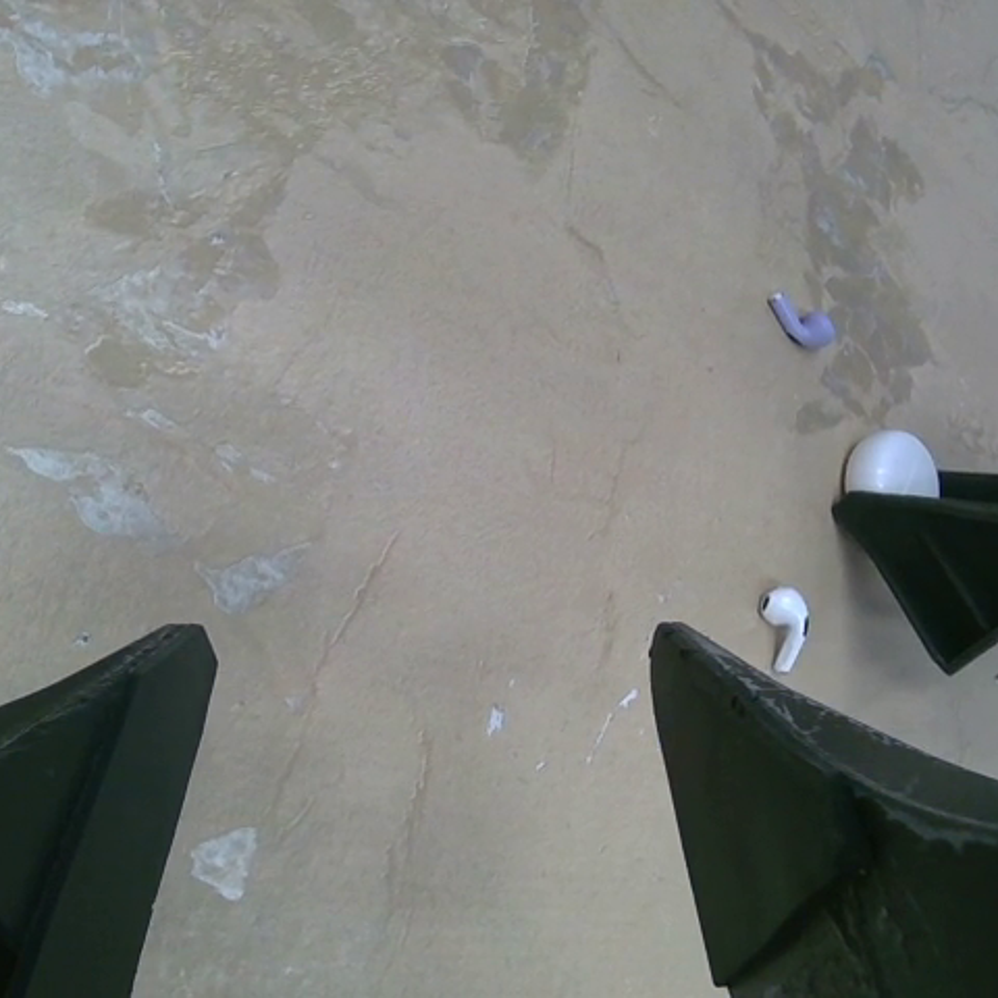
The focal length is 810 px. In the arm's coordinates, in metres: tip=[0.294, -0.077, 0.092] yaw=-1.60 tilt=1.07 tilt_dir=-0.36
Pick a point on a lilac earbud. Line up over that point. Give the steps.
Lilac earbud: pixel (811, 331)
Spot straight below the gripper: (280, 635)
Gap right in the image ≈ 0.214 m
Gap up in the image ≈ 0.123 m
Image right, in the arm's axes = (cos(yaw), sin(yaw)) = (cos(-1.60), sin(-1.60)) = (-0.029, -1.000)
Image up, in the arm's axes = (-sin(yaw), cos(yaw)) = (1.000, -0.029)
Move = gap right * image right + gap up * image up = 0.214 * (-0.029, -1.000) + 0.123 * (1.000, -0.029) = (0.117, -0.218) m
Target = tip + move = (0.294, -0.077) + (0.117, -0.218) = (0.411, -0.295) m
Length of the move = sqrt(0.117^2 + (-0.218)^2) = 0.247 m
Lined up before the move (within 0.02 m)? 0.247 >= 0.02, so no
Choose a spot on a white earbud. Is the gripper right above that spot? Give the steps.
White earbud: pixel (782, 608)
Spot straight below the gripper: (280, 635)
Gap right in the image ≈ 0.193 m
Gap up in the image ≈ 0.010 m
Image right, in the arm's axes = (cos(yaw), sin(yaw)) = (cos(-1.60), sin(-1.60)) = (-0.029, -1.000)
Image up, in the arm's axes = (-sin(yaw), cos(yaw)) = (1.000, -0.029)
Move = gap right * image right + gap up * image up = 0.193 * (-0.029, -1.000) + 0.010 * (1.000, -0.029) = (0.004, -0.193) m
Target = tip + move = (0.294, -0.077) + (0.004, -0.193) = (0.298, -0.270) m
Length of the move = sqrt(0.004^2 + (-0.193)^2) = 0.193 m
Lined up (within 0.02 m)? 0.193 >= 0.02, so no
